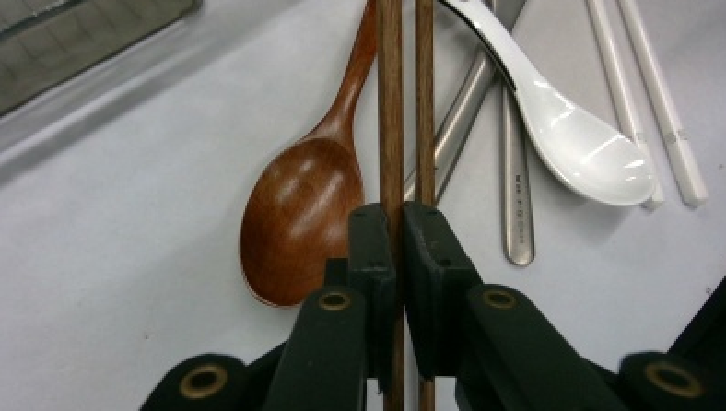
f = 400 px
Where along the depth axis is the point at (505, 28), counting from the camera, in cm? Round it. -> roughly 19 cm
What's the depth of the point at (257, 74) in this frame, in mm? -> roughly 172 mm
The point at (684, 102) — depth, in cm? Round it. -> roughly 21 cm
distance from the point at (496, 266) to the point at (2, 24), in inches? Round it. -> roughly 9 in
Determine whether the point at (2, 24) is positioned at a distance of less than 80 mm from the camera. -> no
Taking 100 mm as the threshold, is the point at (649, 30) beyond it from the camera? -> yes
